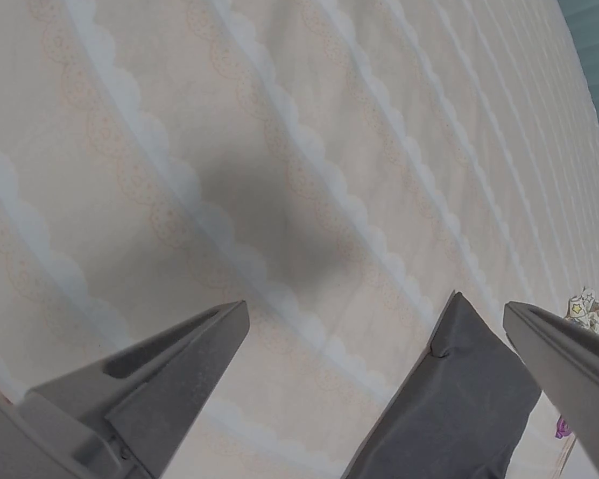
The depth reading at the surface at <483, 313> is 274 millimeters.
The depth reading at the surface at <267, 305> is 170 millimeters.
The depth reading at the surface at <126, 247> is 136 millimeters.
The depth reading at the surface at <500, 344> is 272 millimeters.
